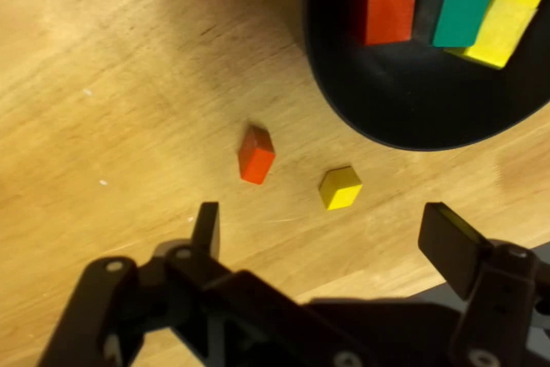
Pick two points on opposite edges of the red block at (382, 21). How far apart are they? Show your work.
True size ≈ 3.1 cm
Opposite edges: (355, 21), (412, 21)
Size in the image = 412 - 355 = 57 px
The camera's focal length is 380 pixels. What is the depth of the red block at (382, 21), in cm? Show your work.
Distance = focal length * true size / size in the image = 380 * 3.1 / 57 = 20.7 cm
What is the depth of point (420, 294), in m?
0.41
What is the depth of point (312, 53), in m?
0.19
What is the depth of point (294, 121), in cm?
28.3
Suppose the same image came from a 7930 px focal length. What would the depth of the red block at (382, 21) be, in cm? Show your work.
Distance = focal length * true size / size in the image = 7930 * 3.1 / 57 = 431.3 cm
